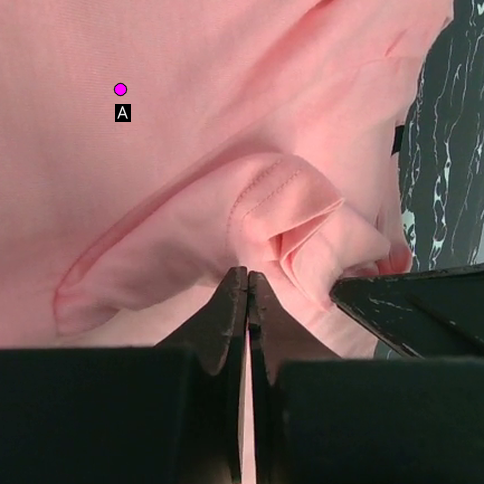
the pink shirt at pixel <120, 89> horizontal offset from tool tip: Left 3.4 cm.
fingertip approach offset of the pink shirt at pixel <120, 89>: 2.1 cm.
